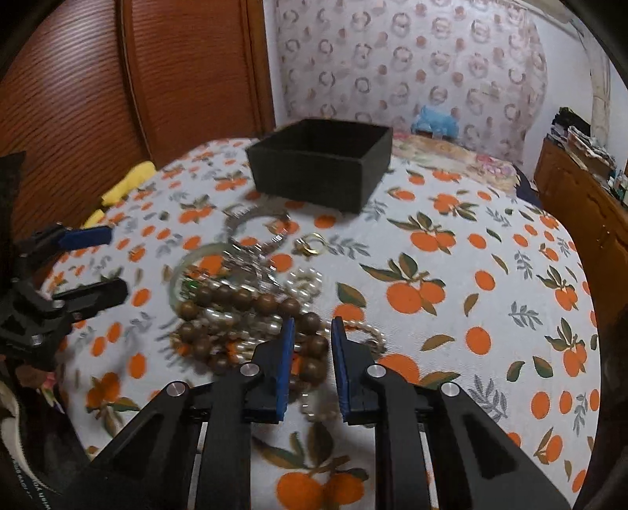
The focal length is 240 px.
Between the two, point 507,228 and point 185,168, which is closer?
point 507,228

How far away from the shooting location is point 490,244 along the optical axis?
0.187 m

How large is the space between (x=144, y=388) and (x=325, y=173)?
0.745 ft

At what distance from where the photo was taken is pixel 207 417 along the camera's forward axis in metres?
0.062

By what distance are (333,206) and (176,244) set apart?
6.46 inches

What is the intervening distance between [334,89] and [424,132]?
2.805 feet

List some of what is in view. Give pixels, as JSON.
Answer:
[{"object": "pearl strand", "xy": [309, 280]}]

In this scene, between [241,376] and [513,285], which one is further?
[513,285]

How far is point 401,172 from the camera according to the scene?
0.281m

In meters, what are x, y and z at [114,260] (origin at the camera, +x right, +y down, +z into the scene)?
(-0.233, -0.005, 0.214)

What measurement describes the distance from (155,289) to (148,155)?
2.963ft

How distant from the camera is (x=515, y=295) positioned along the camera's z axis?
0.147 m

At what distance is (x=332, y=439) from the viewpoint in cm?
10.3

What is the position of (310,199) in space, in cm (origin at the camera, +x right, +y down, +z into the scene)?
(-0.2, -6.6, 23.8)

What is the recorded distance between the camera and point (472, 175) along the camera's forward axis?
0.888 metres

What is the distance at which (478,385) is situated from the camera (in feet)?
0.360

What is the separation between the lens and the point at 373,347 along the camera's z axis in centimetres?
13.6

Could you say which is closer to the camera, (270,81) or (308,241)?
(308,241)
